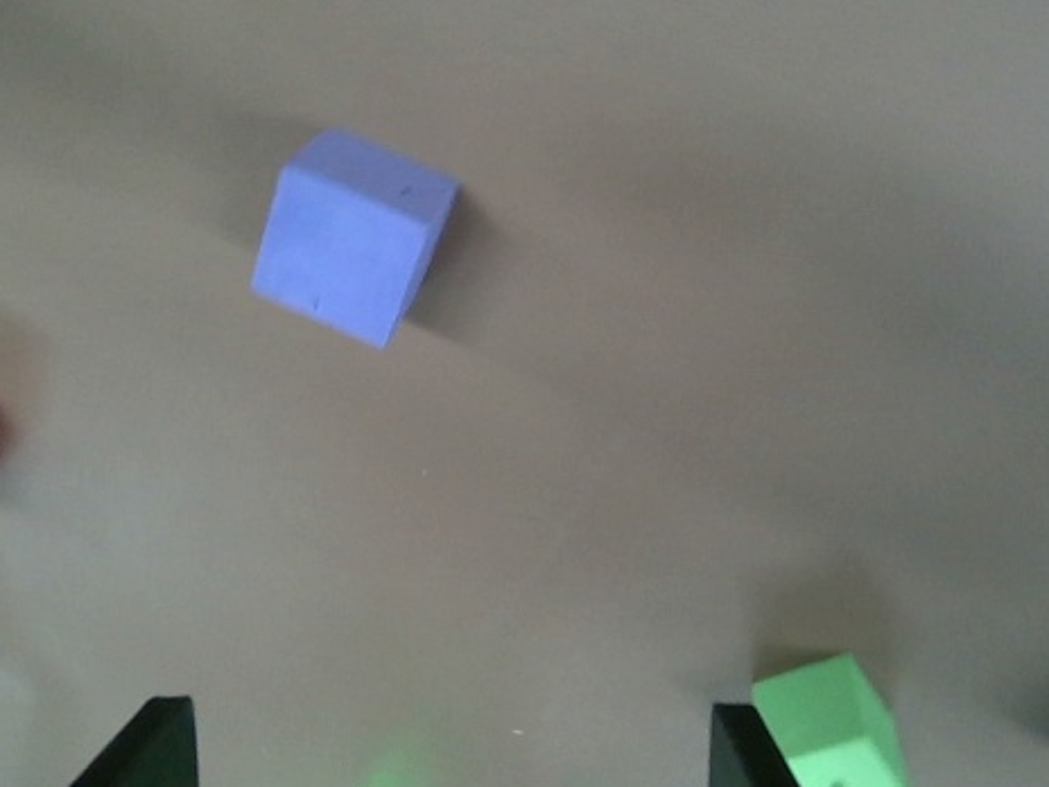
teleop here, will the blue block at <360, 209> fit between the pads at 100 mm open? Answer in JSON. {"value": true}
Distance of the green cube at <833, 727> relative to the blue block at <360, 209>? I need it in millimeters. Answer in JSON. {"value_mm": 357}
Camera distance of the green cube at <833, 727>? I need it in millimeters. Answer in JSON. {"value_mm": 461}
